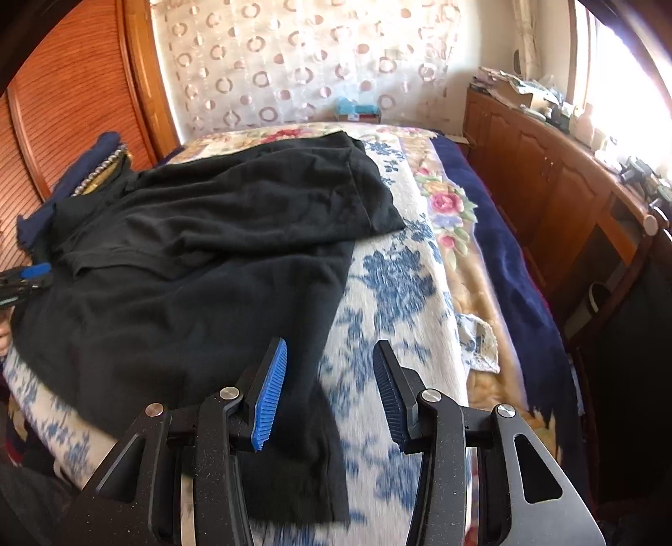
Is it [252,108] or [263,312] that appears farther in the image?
[252,108]

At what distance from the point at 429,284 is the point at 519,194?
1.392 meters

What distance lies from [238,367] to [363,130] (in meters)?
1.285

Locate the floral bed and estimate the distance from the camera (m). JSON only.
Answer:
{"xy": [403, 294], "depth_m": 0.163}

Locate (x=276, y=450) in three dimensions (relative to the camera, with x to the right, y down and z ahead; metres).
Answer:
(-0.026, 0.085, 0.105)

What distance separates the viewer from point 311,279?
166 mm

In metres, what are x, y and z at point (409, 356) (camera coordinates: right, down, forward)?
(0.045, 0.044, 0.135)

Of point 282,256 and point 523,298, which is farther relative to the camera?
point 523,298

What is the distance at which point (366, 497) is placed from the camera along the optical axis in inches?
3.44

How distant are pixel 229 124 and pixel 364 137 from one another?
1.401 m

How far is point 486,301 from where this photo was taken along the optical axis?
440 millimetres

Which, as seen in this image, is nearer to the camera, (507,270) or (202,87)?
(507,270)

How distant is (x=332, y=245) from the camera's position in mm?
186

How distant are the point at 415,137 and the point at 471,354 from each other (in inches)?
42.94

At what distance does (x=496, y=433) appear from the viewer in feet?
0.187

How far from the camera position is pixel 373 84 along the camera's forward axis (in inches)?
58.94

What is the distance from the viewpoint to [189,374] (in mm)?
129

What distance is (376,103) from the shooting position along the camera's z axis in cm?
160.3
